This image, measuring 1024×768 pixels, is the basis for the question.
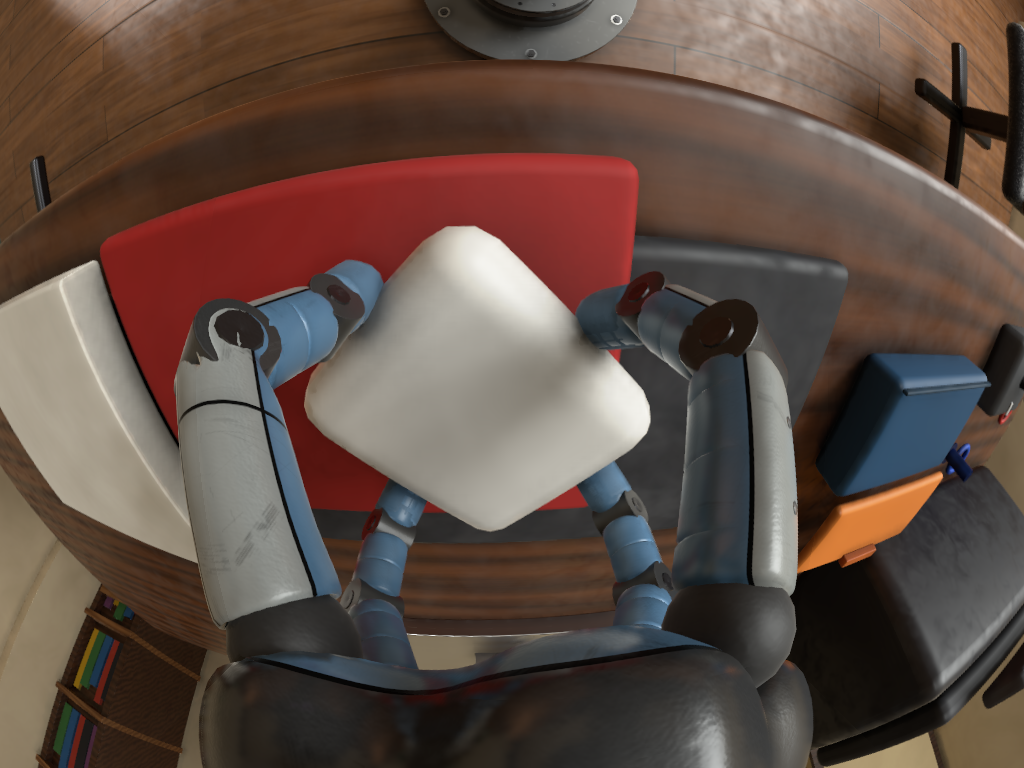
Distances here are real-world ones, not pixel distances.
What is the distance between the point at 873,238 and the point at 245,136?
0.396 meters

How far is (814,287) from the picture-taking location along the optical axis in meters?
0.188

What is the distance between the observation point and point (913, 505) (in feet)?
0.937

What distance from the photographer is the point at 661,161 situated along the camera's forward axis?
0.173 metres

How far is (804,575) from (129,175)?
0.847 metres

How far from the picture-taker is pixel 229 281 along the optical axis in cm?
14.7

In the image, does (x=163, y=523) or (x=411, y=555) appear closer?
(x=163, y=523)

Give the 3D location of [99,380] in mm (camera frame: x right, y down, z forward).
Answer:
(-254, -2, 154)

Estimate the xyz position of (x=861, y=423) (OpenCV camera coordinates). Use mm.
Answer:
(289, 33, 244)

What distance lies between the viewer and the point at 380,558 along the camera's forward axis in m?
0.129

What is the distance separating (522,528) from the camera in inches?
11.62

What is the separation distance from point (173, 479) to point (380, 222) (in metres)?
0.253

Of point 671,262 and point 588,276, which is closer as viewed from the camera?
point 588,276

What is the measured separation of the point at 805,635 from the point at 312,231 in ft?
2.375

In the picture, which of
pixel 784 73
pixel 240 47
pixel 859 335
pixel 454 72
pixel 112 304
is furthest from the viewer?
pixel 784 73

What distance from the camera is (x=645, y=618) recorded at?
9.9cm

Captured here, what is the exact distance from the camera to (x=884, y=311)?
220 millimetres

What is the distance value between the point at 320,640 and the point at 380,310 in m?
0.084

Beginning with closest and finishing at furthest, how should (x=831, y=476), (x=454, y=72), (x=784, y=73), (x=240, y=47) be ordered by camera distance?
(x=454, y=72), (x=831, y=476), (x=240, y=47), (x=784, y=73)

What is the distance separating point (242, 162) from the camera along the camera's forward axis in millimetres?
158

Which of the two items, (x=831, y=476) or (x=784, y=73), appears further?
(x=784, y=73)

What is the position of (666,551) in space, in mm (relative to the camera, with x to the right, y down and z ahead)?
(160, 174, 372)

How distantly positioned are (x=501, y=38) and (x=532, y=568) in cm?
95.5
